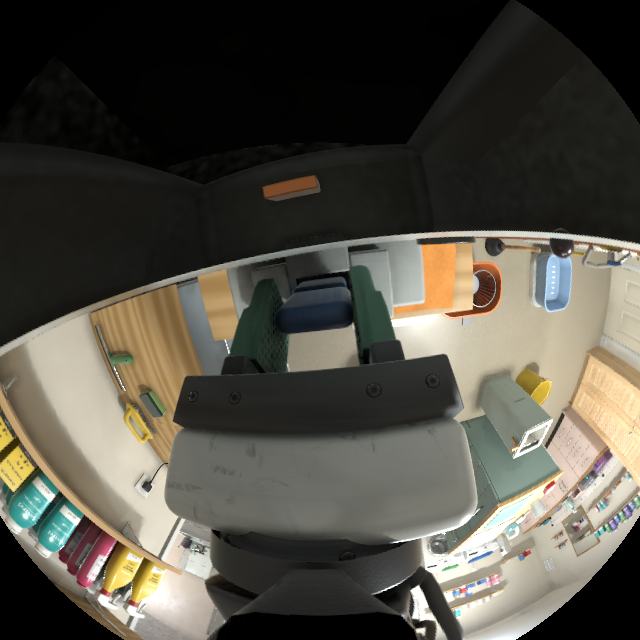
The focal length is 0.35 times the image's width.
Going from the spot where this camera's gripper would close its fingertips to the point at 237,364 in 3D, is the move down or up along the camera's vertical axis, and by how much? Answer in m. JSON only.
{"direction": "down", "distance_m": 0.030}

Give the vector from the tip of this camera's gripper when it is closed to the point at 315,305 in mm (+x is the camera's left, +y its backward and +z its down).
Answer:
(0, 24, 6)

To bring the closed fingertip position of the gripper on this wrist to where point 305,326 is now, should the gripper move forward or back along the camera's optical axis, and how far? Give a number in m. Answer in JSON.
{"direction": "back", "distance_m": 0.024}

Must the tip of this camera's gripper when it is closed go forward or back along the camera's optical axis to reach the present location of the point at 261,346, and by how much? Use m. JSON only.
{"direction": "back", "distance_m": 0.039}

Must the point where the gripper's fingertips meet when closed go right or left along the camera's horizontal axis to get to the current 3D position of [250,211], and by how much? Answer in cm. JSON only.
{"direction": "left", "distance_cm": 4.9}

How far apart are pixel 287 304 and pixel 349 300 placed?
0.104ft

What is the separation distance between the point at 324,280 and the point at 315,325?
0.065 metres

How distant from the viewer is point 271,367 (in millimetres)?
100

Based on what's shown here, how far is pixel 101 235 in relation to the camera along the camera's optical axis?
0.064 metres

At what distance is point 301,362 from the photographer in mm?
1434

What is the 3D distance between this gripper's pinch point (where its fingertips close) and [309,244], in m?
0.043

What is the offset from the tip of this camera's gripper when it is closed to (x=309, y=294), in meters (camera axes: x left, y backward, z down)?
(0.004, -0.001, -0.002)

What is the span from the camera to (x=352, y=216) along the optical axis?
145mm

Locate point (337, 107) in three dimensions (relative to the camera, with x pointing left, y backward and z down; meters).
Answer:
(-0.008, -0.072, -0.099)

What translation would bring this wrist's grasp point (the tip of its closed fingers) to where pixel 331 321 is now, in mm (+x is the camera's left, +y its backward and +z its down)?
(-7, 26, 14)

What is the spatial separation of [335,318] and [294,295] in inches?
1.67

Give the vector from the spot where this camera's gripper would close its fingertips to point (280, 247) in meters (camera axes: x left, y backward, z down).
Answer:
(0.026, -0.024, -0.039)

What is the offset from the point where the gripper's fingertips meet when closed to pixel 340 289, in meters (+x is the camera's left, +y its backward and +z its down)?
(-0.014, -0.002, -0.005)

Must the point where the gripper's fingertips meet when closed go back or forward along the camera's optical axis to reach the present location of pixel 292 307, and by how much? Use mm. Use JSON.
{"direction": "back", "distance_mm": 22}

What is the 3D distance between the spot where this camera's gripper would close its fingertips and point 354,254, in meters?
0.044
